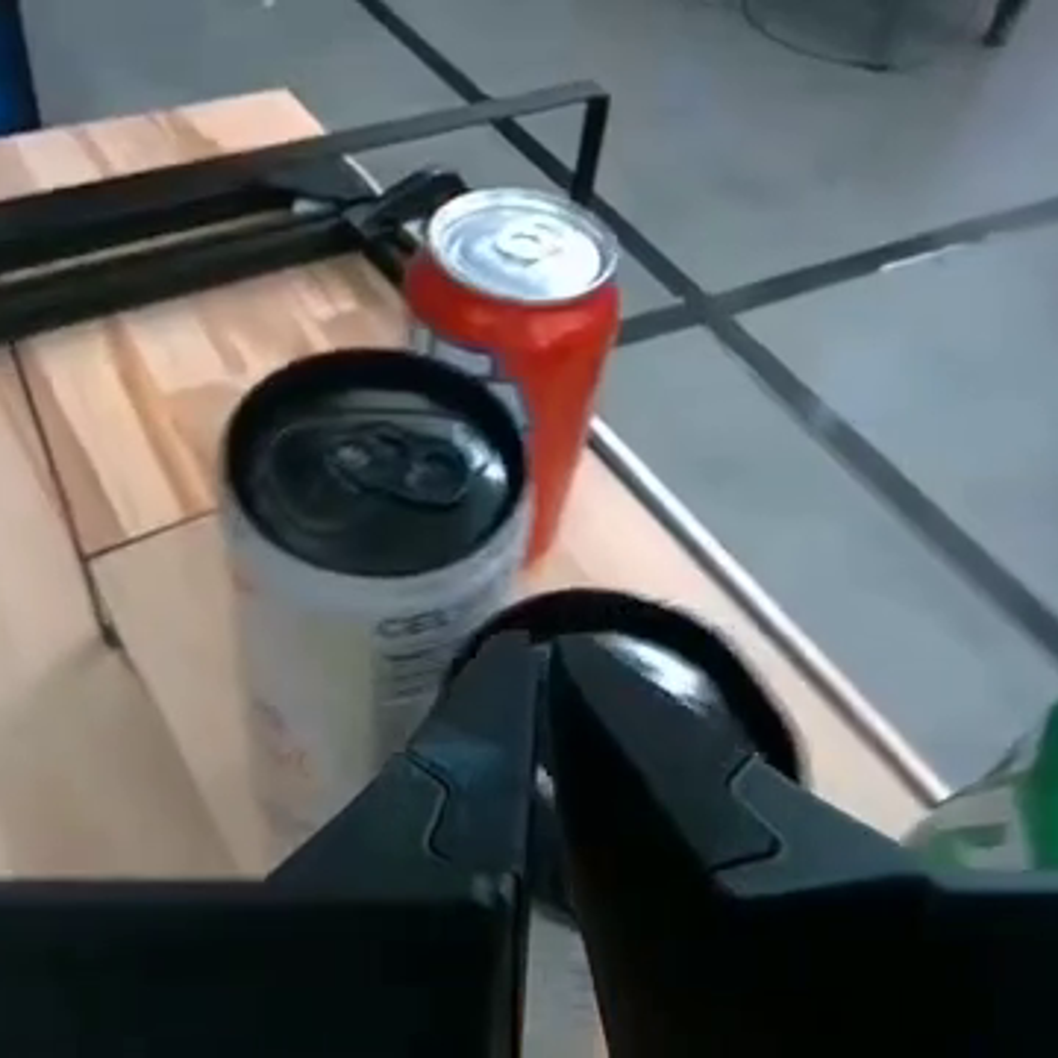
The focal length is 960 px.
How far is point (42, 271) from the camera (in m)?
0.495
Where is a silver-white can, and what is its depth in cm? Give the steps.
Position in the image: (374, 459)
Edge pixels: (237, 610), (514, 575)
Apparent size = sqrt((514 - 237)^2 + (610 - 575)^2) = 279 px
Actual size ≈ 5.0 cm
Distance = focal length * actual size / apparent size = 960 * 5.0 / 279 = 17.2 cm
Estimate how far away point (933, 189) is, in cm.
238.4
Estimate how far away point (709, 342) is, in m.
1.880
